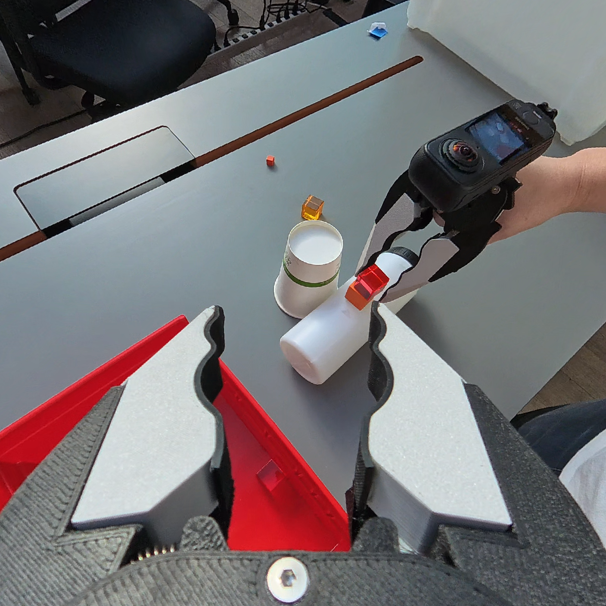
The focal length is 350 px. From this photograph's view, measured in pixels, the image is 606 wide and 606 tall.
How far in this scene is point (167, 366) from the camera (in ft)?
0.316

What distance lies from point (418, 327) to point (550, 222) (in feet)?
1.044

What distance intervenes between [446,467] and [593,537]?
24mm

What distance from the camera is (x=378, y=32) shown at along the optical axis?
2.654ft

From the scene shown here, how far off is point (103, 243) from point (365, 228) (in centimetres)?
38.6

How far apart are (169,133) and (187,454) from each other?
65.9cm

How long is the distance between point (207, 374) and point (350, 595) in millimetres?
67

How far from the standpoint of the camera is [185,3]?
4.255 ft

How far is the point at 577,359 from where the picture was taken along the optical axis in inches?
52.25

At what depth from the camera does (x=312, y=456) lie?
387 millimetres

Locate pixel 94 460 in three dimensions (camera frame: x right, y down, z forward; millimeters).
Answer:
(-43, 33, 68)

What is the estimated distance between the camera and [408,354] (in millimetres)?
102

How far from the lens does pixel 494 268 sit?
539mm

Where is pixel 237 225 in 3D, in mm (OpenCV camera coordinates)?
(-98, -110, 536)

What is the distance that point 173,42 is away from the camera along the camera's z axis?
120.0 centimetres

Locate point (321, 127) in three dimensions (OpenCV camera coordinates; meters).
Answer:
(0.033, -0.304, 0.656)

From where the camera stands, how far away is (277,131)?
25.27 inches
